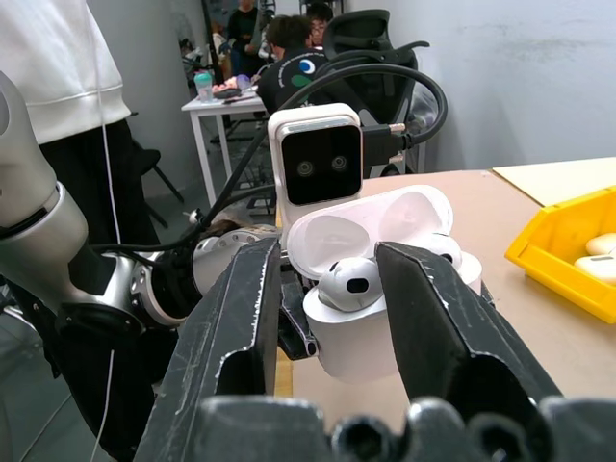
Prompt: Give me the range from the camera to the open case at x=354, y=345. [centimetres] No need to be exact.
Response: It's about 12 centimetres away.

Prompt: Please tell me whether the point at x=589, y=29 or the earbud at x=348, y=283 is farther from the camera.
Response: Looks like the point at x=589, y=29.

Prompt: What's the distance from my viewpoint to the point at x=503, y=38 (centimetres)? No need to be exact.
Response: Around 121 centimetres.

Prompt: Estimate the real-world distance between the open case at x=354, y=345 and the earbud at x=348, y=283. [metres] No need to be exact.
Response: It comes to 0.02 metres.

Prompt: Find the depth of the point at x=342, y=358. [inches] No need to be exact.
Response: The depth is 5 inches.

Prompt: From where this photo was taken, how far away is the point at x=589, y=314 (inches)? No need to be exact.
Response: The camera is 14 inches from the point at x=589, y=314.

